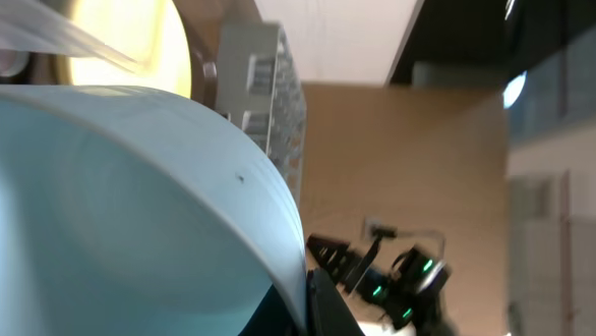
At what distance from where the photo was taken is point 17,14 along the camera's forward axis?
20.7 cm

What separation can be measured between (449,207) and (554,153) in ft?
7.128

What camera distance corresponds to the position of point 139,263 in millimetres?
146

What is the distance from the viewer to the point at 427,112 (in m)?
1.196

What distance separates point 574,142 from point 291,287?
3209mm

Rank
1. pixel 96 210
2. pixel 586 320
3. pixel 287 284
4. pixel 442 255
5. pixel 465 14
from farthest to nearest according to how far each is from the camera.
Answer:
pixel 586 320, pixel 442 255, pixel 465 14, pixel 96 210, pixel 287 284

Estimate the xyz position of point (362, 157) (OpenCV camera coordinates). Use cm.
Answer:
(23.3, -3.9, 118.8)

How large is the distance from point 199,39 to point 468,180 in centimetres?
105.0

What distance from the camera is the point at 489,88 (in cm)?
121.7

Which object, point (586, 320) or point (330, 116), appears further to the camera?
point (586, 320)

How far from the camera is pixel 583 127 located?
2.384 meters

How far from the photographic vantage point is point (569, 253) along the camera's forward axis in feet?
8.665

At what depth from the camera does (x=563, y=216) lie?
8.706ft

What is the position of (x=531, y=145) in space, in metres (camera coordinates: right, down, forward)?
(2.053, -0.202, 2.843)

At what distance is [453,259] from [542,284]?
8.263 feet

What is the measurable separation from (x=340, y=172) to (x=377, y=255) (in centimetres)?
63.3

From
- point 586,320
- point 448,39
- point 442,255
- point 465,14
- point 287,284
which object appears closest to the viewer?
point 287,284

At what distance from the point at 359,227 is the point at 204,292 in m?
1.058

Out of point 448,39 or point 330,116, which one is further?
point 330,116

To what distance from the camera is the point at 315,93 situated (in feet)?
4.023

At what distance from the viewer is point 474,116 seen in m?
1.190

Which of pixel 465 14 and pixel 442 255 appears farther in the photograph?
pixel 442 255

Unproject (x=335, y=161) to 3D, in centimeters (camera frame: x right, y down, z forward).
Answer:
(13.4, -2.4, 119.2)
